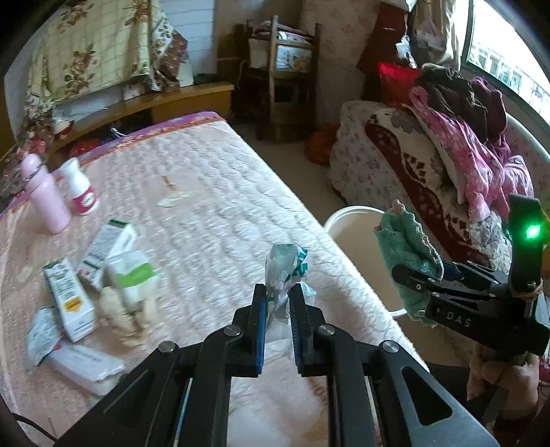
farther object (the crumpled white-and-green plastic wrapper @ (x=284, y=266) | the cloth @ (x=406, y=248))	the cloth
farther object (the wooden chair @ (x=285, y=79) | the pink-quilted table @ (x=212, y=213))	the wooden chair
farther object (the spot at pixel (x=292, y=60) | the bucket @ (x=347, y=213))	the spot at pixel (x=292, y=60)
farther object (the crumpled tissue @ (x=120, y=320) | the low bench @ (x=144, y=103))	the low bench
